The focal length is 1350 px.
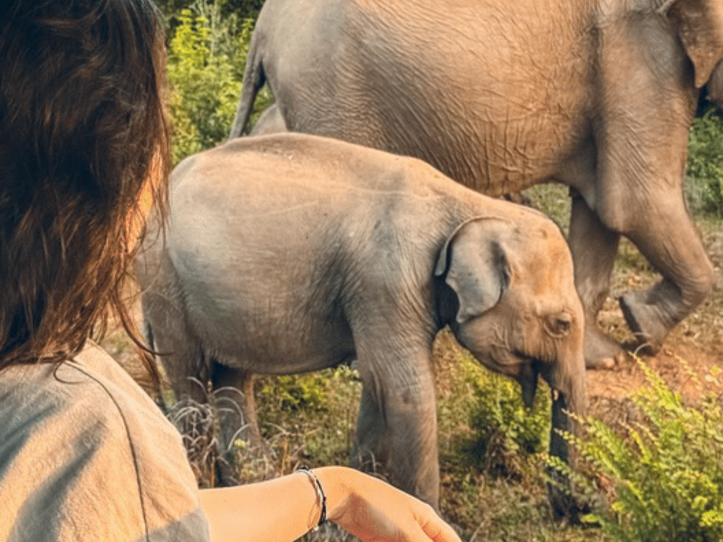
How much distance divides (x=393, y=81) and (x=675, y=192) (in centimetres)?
121

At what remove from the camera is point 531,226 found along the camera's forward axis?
3.71 meters

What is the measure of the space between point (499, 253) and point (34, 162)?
267cm

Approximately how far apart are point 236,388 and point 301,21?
148cm

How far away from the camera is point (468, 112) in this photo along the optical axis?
16.8 feet

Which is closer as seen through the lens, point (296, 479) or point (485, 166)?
point (296, 479)

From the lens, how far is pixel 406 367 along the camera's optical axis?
376cm

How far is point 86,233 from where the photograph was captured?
1.09 metres

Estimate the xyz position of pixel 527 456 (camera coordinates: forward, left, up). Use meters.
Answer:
(4.28, -0.53, -0.59)

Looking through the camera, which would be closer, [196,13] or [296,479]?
[296,479]

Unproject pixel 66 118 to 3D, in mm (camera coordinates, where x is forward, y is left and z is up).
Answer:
(1049, 229, 119)

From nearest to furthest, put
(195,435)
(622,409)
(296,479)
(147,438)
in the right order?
(147,438), (296,479), (195,435), (622,409)

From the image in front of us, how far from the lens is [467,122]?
16.9 feet

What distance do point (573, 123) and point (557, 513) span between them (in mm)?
1818

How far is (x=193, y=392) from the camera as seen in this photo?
161 inches

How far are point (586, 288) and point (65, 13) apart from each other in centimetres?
477

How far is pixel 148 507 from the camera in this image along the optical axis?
1042 mm

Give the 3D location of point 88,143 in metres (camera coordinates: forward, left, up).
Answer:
(1.07, 0.22, 0.10)

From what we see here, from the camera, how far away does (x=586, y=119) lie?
5302 millimetres

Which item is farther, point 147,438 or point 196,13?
point 196,13

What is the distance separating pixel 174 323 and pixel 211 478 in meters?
0.47

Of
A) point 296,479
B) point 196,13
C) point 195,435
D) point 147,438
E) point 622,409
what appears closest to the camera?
point 147,438

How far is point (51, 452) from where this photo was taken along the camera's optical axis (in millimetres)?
1010
